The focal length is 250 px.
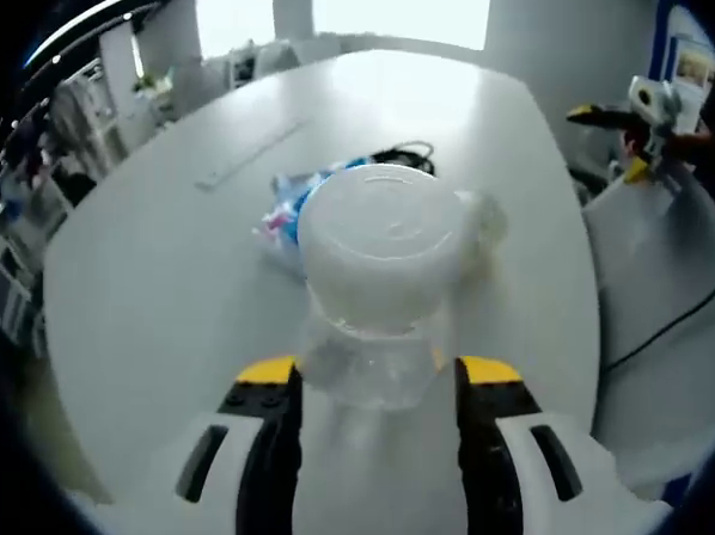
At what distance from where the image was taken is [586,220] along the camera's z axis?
0.956ft

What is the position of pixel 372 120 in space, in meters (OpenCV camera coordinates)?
(0.028, -0.311, 0.474)

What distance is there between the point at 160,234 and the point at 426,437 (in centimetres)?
40.5

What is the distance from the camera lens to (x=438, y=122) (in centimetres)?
47.2

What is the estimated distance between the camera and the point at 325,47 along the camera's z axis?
46.73 inches

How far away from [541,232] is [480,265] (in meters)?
0.127

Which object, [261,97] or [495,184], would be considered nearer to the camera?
[495,184]

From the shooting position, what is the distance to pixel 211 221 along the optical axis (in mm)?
300

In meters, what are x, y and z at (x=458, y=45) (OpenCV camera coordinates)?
(0.820, -1.874, 1.407)

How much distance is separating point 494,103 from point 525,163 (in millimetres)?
426

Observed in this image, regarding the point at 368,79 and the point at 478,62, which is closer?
the point at 368,79

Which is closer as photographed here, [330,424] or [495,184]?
[330,424]

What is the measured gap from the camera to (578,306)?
0.681 ft

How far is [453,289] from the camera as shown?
0.232 meters

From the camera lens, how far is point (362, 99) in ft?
1.852

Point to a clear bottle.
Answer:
(376, 297)

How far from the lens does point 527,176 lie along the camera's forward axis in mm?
354

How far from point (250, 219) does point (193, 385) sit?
208 mm
